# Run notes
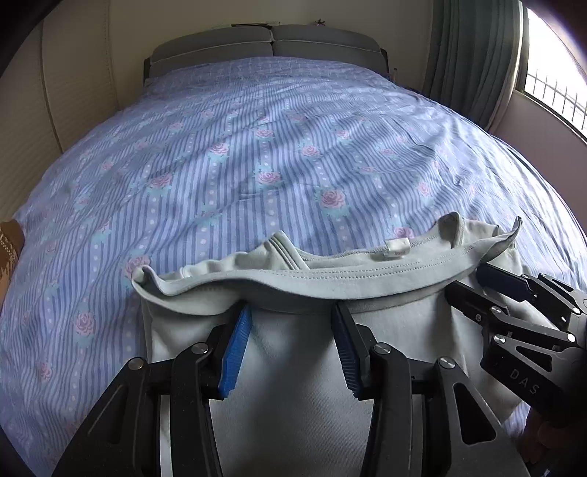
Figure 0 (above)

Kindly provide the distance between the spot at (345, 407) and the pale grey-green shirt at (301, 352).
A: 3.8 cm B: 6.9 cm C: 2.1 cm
A: 3.8 cm
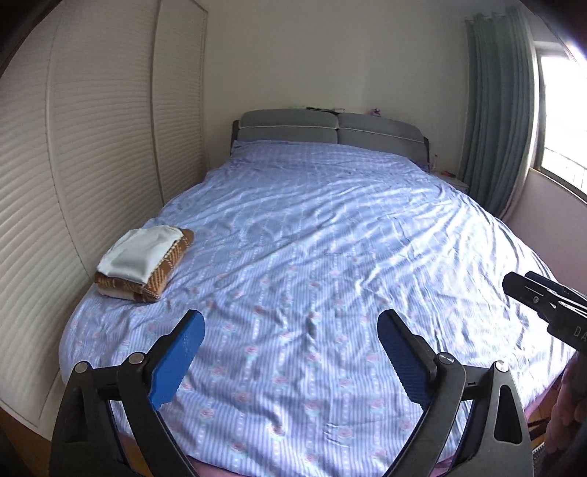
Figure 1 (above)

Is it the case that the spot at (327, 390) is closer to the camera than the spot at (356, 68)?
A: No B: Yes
B: Yes
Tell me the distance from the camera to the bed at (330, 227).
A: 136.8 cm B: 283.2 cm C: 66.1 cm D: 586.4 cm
C: 66.1 cm
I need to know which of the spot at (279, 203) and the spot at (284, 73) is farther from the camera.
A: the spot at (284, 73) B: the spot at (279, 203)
A: the spot at (284, 73)
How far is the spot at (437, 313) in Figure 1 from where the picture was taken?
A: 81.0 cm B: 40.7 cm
B: 40.7 cm
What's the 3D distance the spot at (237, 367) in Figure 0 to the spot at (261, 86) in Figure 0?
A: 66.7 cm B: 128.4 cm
A: 66.7 cm
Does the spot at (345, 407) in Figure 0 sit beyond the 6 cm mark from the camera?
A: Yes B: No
A: Yes
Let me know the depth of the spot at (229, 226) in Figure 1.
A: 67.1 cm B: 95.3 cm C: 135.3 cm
A: 67.1 cm
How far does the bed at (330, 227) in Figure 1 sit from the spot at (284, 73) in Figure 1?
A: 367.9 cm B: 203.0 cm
B: 203.0 cm
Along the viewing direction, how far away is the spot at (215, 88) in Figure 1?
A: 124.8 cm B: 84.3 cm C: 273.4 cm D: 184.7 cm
D: 184.7 cm
